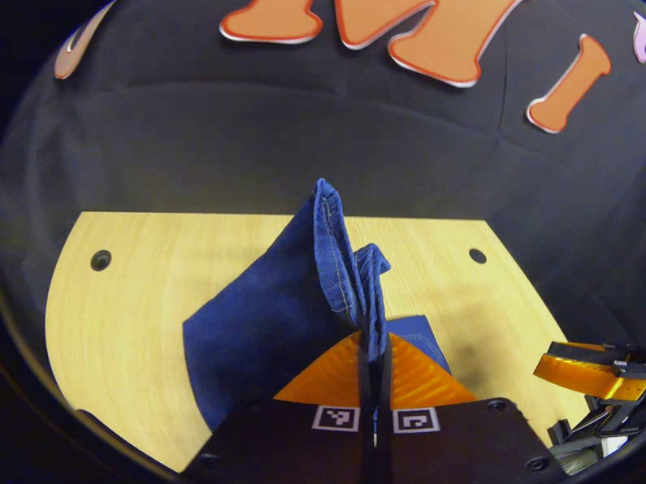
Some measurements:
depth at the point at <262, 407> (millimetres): 67
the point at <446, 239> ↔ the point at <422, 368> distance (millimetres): 498
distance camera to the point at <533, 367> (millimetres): 331
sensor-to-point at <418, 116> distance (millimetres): 341
